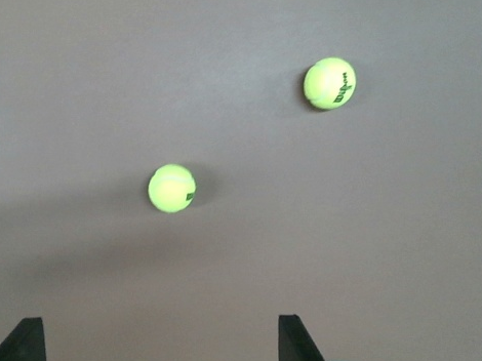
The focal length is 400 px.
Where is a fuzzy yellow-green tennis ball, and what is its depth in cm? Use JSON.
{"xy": [330, 80], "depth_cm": 53.2}
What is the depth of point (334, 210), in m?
0.610
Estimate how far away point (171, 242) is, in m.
0.621
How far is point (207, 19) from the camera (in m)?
0.577
